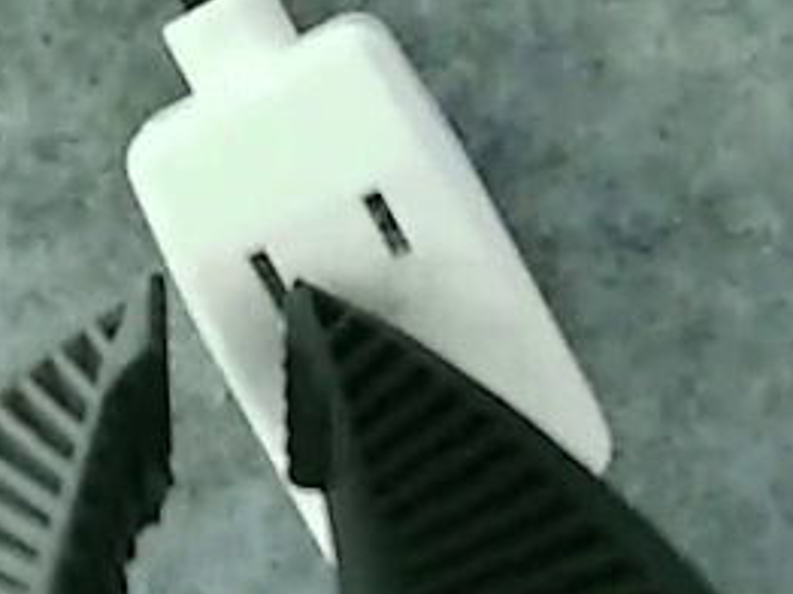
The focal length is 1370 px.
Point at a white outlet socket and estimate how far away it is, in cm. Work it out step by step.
Position in the image: (367, 250)
Endpoints: (204, 344), (487, 192)
Span in pixels = sqrt((487 - 204)**2 + (344 - 192)**2) = 321 px
True span ~ 3.1 cm
Distance = focal length * true span / span in pixels = 1370 * 3.1 / 321 = 13.2 cm
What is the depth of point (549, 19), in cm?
13.8
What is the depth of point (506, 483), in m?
0.10
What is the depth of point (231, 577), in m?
0.14
